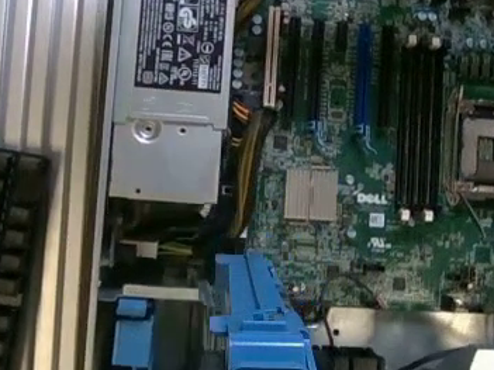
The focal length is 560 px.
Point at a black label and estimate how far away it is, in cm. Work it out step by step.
Position in the image: (182, 14)
Edges: (139, 33), (222, 39)
Apparent span = √((222 - 139)² + (39 - 33)²) = 83 px
Real span ≈ 4.9 cm
Depth = focal length · real span / apparent span = 560 · 4.9 / 83 = 33.1 cm
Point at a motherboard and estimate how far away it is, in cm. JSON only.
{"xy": [420, 176], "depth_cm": 48.1}
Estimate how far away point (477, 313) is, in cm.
48.1
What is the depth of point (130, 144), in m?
0.32
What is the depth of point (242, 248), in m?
0.43
